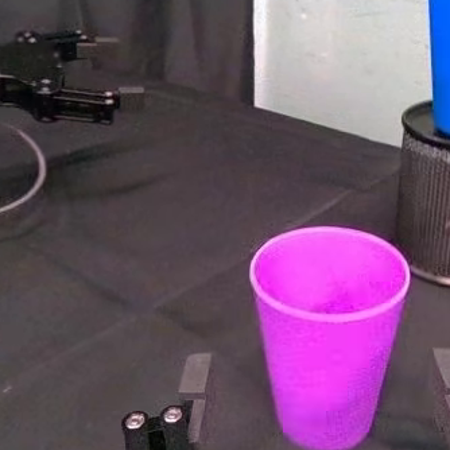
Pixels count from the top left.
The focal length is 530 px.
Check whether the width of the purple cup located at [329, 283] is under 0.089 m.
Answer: yes
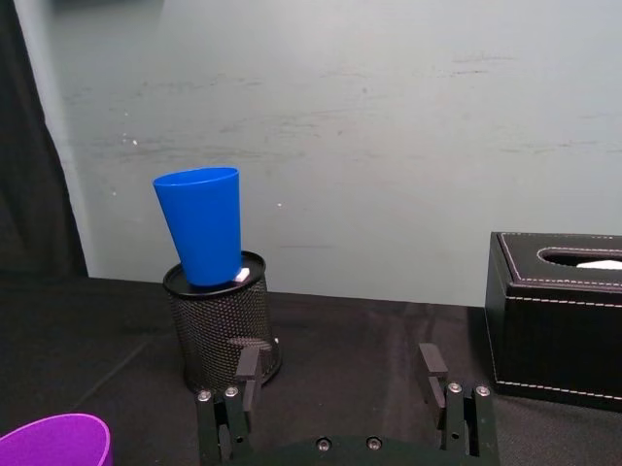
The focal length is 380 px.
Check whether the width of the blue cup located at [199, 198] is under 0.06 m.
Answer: yes
